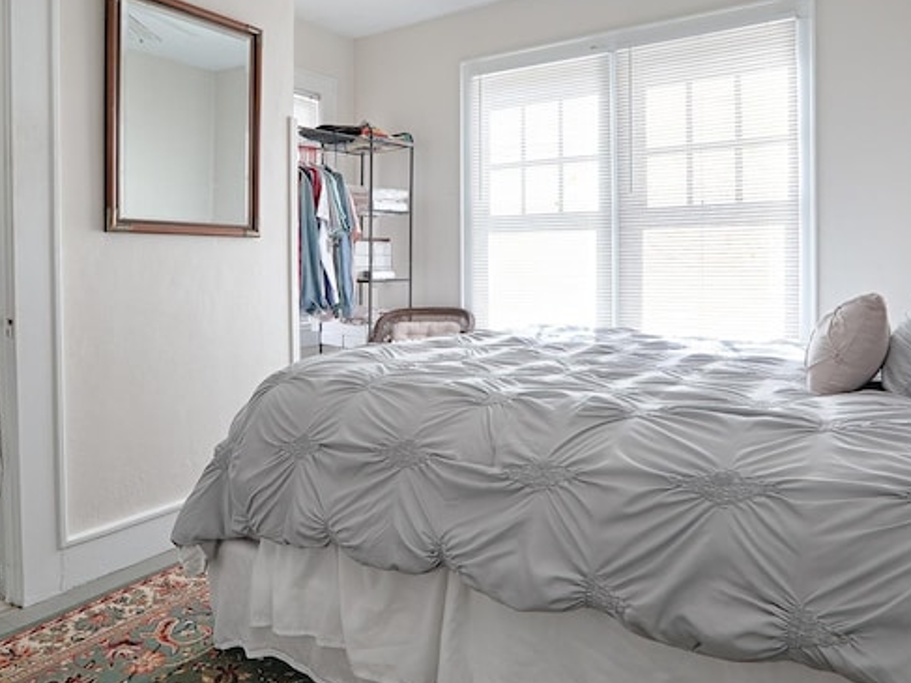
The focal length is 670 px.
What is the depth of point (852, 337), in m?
1.550
